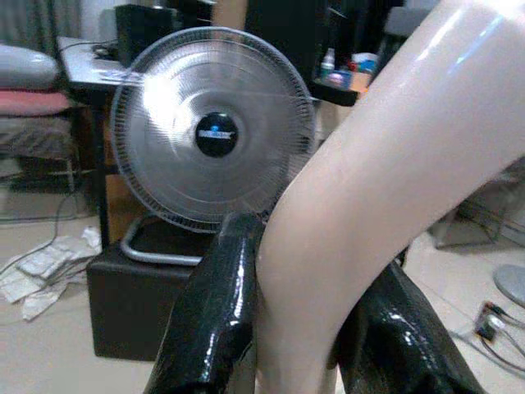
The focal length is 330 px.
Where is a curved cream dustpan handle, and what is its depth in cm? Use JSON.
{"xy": [380, 162], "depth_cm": 5.5}
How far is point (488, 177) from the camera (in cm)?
6.2
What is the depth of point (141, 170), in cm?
69.9
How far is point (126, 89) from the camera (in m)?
0.683
